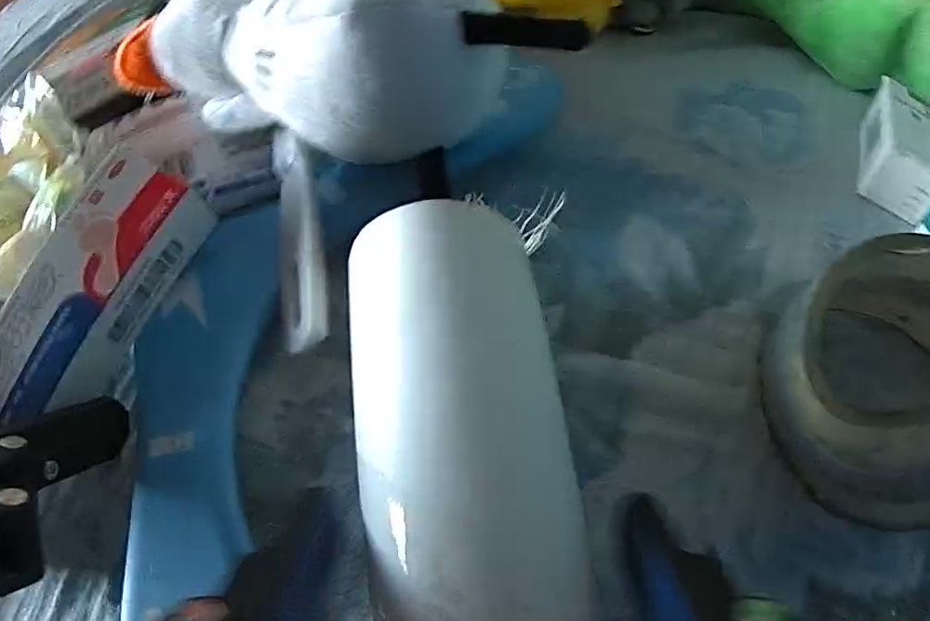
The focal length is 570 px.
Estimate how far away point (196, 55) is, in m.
0.144
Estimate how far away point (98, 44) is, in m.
0.206
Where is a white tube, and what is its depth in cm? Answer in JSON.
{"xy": [471, 508], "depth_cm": 9.3}
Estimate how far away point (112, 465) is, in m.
0.144
